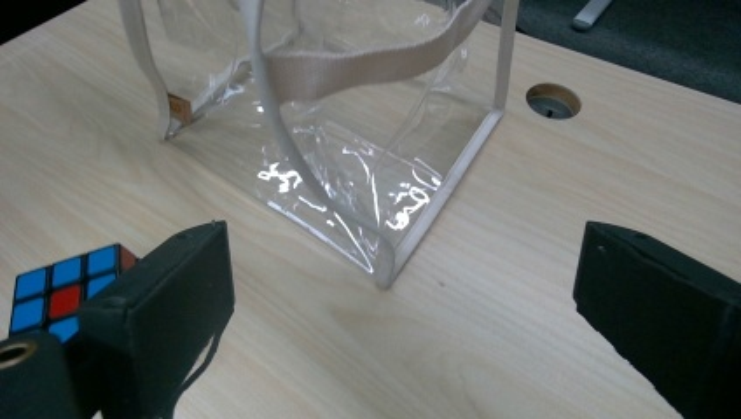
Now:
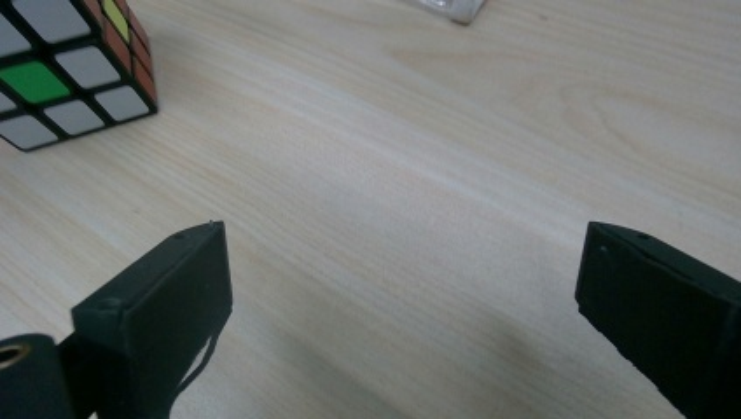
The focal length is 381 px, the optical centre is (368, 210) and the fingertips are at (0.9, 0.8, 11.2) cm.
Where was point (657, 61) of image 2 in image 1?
[511, 333]
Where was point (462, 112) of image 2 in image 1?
[372, 374]
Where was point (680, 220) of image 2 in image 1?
out of view
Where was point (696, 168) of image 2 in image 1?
out of view
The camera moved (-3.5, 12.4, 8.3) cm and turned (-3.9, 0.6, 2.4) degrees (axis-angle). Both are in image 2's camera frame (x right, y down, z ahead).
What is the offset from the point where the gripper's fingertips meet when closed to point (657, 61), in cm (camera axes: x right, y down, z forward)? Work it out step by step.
Match in image 1: (511, 333)
Lens distortion: small
With the camera's turn undone = (511, 333) rotated by (3.9, -0.6, -2.4) degrees = (508, 299)
Shift in y = 299 − 61 = 238 px
Pixels from centre = 299 − 210 = 89 px
Depth = (focal length × move down − pixels from centre × move ahead) / shift = (381 × 12.4 − 89 × 8.3) / 238 = (4724.4 − 738.7) / 238 = 3985.7 / 238 = 16.7 cm
Right of the camera = (x − centre x) × depth / focal length = (657 − 368) × 16.7 / 381 = 12.7 cm
Down from the camera = (y − centre y) × depth / focal length = (61 − 210) × 16.7 / 381 = -6.5 cm
From the fingertips = (right, down, depth) − fingertips = (12.7, -6.5, 16.7) − (0.9, 0.8, 11.2) = (11.8, -7.3, 5.5) cm
Between the fingers? no
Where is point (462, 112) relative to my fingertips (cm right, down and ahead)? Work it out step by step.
Match in image 1: (372, 374)
Lens distortion: small
With the camera's turn undone = (372, 374) rotated by (3.9, -0.6, -2.4) degrees = (374, 344)
Shift in y = 344 − 112 = 232 px
Pixels from centre = 344 − 210 = 134 px
Depth = (focal length × move down − pixels from centre × move ahead) / shift = (381 × 12.4 − 134 × 8.3) / 232 = (4724.4 − 1112.2) / 232 = 3612.2 / 232 = 15.6 cm
Right of the camera = (x − centre x) × depth / focal length = (462 − 368) × 15.6 / 381 = 3.8 cm
Down from the camera = (y − centre y) × depth / focal length = (112 − 210) × 15.6 / 381 = -4.0 cm
From the fingertips = (right, down, depth) − fingertips = (3.8, -4.0, 15.6) − (0.9, 0.8, 11.2) = (2.9, -4.8, 4.4) cm
Between the fingers? no
